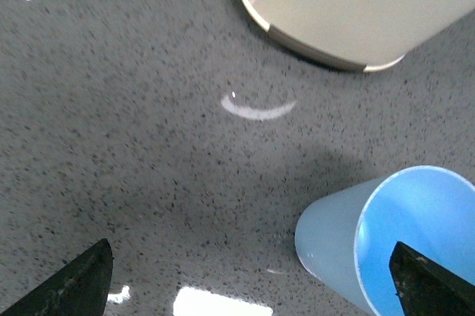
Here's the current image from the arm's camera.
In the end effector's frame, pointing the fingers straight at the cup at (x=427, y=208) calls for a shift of 4.0 inches right and 1.1 inches down.
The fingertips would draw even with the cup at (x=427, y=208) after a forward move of 2.7 inches.
